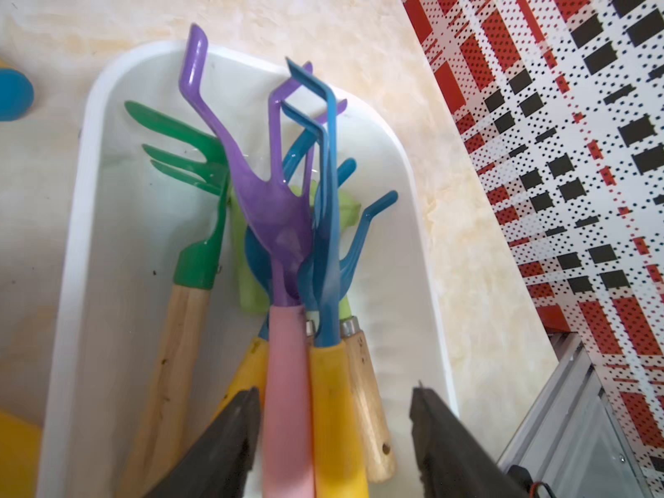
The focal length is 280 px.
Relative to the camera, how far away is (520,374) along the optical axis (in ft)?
0.949

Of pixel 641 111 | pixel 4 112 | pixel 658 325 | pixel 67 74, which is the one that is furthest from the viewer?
pixel 658 325

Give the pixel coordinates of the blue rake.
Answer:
[326, 258]

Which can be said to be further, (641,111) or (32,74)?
(641,111)

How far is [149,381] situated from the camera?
0.457 ft

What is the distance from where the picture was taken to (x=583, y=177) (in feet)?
1.063

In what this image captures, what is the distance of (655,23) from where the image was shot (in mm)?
257

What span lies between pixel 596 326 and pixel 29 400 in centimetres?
51.8

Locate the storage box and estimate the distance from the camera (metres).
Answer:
[81, 241], 0.089 metres

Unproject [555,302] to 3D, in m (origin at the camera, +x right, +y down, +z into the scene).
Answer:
(0.305, 0.069, 0.381)

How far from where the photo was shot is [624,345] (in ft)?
1.095

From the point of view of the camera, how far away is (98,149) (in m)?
0.097

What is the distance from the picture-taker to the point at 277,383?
0.127m

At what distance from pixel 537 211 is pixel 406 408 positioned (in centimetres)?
32.9

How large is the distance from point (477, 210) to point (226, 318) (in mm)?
296

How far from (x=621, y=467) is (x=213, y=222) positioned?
52.4cm

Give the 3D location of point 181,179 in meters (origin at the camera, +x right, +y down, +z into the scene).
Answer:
(-0.092, -0.040, 0.171)

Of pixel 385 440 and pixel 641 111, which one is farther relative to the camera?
pixel 641 111

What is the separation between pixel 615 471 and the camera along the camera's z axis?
1.077 feet
